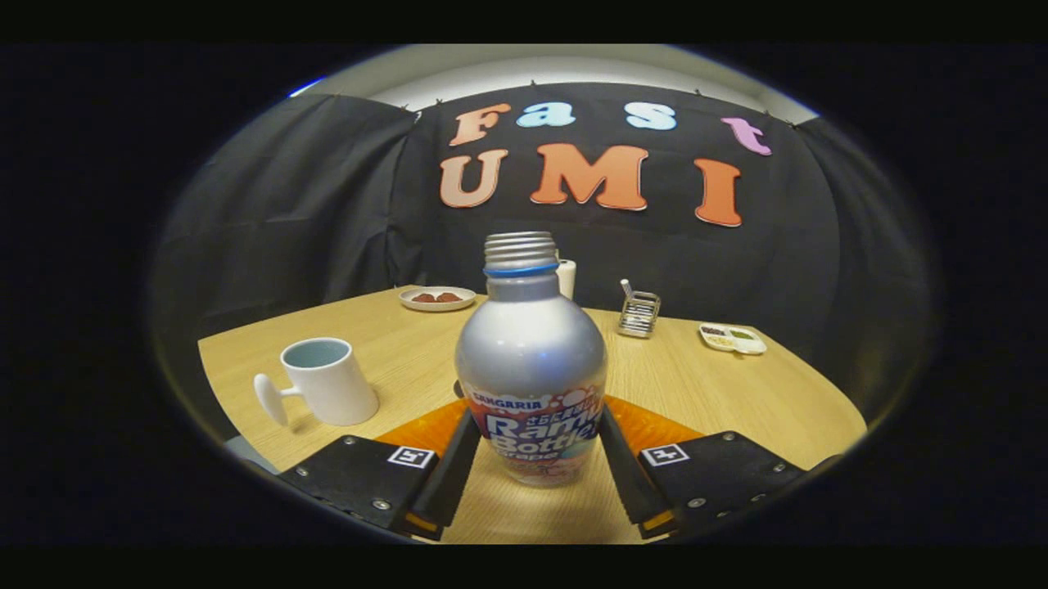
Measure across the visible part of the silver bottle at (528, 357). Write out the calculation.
Physical size: about 6.1 cm
Endpoints: (455, 352), (606, 364)
Size in pixels = sqrt((606 - 455)^2 + (364 - 352)^2) = 151 px
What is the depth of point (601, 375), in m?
0.105
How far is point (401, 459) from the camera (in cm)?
6.9
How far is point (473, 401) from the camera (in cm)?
10.5
